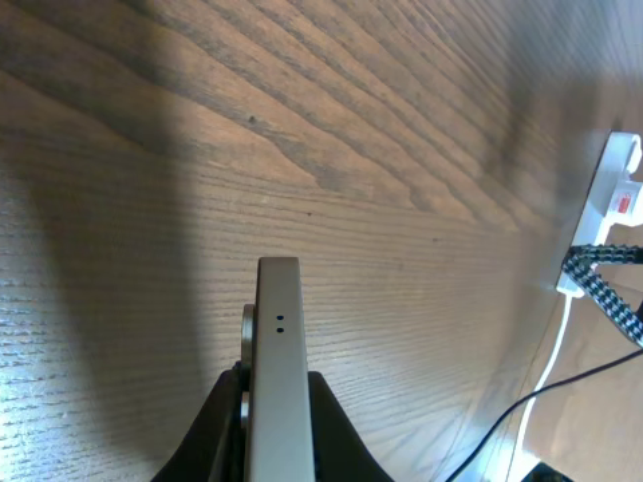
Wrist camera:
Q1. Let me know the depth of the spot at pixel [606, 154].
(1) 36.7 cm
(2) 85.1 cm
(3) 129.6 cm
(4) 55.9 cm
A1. 4

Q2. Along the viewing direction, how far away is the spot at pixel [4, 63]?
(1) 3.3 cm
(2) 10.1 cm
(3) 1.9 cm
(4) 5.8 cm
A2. 2

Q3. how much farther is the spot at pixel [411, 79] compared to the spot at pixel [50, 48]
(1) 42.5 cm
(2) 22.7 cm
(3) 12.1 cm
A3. 3

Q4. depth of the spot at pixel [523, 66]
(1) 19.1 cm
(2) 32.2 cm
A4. 2

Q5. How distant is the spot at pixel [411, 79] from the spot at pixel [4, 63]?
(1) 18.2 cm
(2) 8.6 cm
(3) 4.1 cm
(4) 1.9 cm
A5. 1

